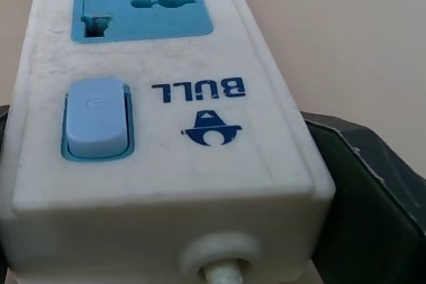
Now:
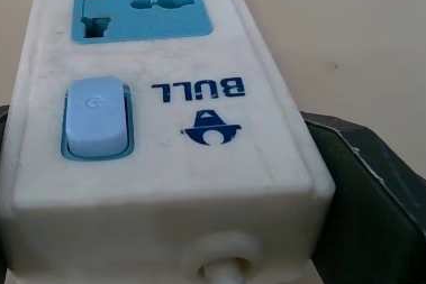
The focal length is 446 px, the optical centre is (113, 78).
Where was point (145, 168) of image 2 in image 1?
moved
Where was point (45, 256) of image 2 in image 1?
moved
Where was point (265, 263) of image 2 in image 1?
on the gripper
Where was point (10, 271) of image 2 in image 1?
on the gripper
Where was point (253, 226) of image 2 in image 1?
on the gripper
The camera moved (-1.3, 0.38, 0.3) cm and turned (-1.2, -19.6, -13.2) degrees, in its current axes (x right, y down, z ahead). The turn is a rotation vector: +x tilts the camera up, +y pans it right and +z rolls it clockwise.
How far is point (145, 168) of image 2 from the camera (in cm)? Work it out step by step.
Same point in image 1: it moved, so can't triangulate
Depth by eye ≈ 7.2 cm
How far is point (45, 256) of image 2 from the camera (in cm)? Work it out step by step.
Same point in image 1: it moved, so can't triangulate
Depth by eye ≈ 7.4 cm
